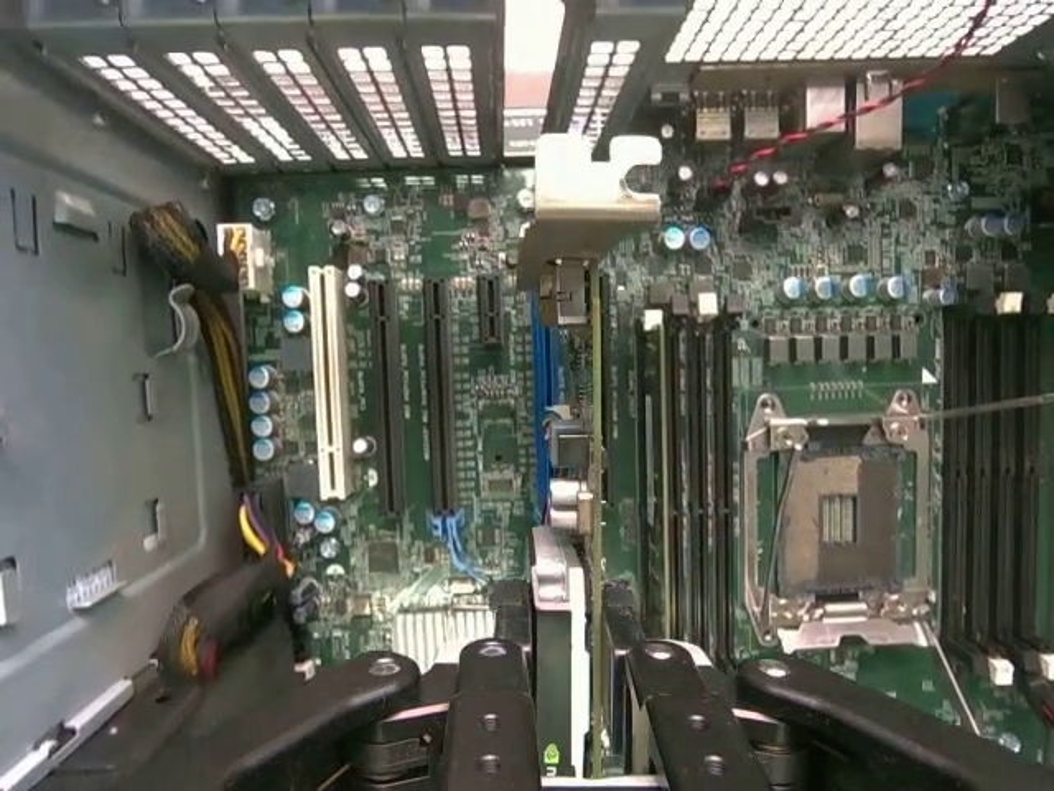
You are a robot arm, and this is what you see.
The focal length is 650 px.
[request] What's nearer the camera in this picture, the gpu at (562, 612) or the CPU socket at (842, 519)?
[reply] gpu
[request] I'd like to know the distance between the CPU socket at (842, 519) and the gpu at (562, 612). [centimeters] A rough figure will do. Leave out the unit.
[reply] 18
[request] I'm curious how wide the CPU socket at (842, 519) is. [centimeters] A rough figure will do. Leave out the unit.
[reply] 8
